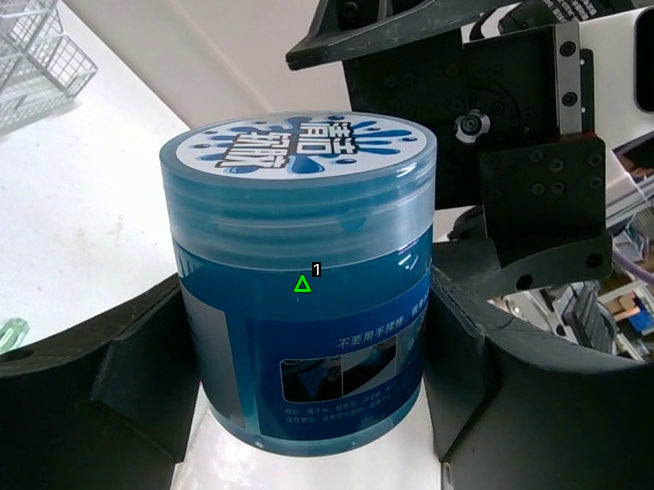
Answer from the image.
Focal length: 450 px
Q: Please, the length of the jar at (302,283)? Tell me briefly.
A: From one end to the other, the jar at (302,283) is roughly 9.0 centimetres.
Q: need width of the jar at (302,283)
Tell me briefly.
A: Width-wise, the jar at (302,283) comes in at 5.8 centimetres.
